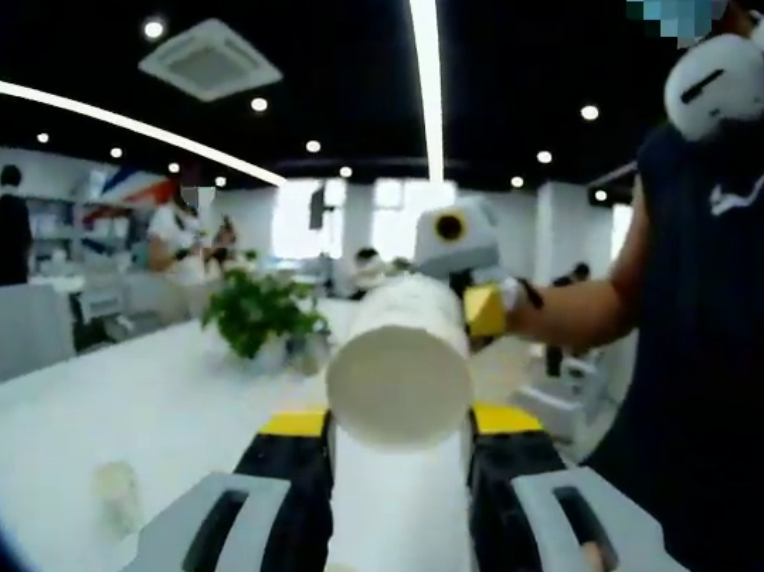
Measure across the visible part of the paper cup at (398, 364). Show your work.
Physical size ≈ 5.1 cm
Opposite edges: (326, 372), (467, 357)
Size in pixels = sqrt((467 - 326)^2 + (372 - 357)^2) = 142 px
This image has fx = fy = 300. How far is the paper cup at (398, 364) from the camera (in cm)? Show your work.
Distance from the camera = focal length * physical size / size in pixels = 300 * 5.1 / 142 = 10.8 cm
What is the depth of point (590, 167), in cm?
395.3
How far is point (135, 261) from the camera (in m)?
3.425
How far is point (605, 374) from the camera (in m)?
1.444
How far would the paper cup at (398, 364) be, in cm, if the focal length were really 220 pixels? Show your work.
Distance from the camera = focal length * physical size / size in pixels = 220 * 5.1 / 142 = 7.9 cm
